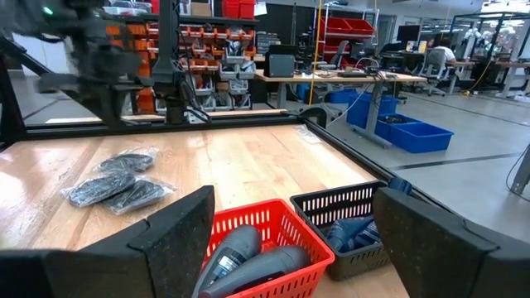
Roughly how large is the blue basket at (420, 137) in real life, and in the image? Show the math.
Real size ≈ 63.4 cm
Opposite edges: (389, 137), (450, 137)
Apparent size = 450 − 389 = 61 px
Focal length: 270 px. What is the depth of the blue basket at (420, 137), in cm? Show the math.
Depth = focal length × real size / apparent size = 270 × 63.4 / 61 = 280.6 cm
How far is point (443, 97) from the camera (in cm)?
542.6
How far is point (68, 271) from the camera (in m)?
0.04
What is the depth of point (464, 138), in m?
3.35
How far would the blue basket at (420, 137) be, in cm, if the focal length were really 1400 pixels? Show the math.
Depth = focal length × real size / apparent size = 1400 × 63.4 / 61 = 1455.1 cm
